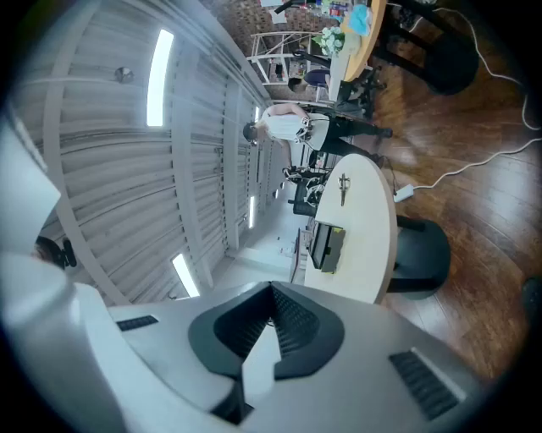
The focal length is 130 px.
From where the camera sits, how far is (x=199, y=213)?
274.9 cm

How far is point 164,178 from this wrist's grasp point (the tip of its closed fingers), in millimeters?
2416

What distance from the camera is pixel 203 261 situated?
2.643m

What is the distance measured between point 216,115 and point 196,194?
6.685 ft

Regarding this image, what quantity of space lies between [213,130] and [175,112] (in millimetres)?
1458

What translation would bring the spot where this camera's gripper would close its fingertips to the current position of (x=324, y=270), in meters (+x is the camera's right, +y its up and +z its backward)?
(0.217, -0.162, -0.336)

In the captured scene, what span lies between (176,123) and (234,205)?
255.1 cm

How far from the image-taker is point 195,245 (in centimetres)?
240.4

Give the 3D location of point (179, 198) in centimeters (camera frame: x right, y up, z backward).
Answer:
(-158.3, 27.9, -194.3)

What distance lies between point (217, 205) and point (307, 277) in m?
3.223

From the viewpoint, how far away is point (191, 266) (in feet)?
8.589

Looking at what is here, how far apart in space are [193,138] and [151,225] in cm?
181.5

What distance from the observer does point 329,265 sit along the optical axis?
437mm

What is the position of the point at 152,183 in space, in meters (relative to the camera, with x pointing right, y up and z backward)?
(-1.765, 0.472, -1.493)

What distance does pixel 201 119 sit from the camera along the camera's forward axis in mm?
2158

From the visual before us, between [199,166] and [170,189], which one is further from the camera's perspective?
[199,166]

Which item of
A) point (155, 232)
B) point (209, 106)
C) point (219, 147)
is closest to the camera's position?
point (155, 232)

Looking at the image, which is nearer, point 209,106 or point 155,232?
point 155,232

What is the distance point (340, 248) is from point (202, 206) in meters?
3.070

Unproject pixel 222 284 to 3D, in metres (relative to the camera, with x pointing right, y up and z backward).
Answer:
(-1.349, -2.004, -3.231)

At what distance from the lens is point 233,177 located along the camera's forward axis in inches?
129.40

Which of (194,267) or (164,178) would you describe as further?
(194,267)

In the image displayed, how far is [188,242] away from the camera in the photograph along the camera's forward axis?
239.2 cm

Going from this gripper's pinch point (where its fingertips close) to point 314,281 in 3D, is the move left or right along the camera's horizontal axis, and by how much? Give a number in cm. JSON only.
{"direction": "right", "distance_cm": 26.8}

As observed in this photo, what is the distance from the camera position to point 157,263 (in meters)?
1.678

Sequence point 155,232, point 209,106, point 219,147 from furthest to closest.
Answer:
1. point 219,147
2. point 209,106
3. point 155,232

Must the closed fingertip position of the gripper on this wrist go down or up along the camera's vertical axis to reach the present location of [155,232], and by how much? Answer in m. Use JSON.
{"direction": "down", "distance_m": 0.252}
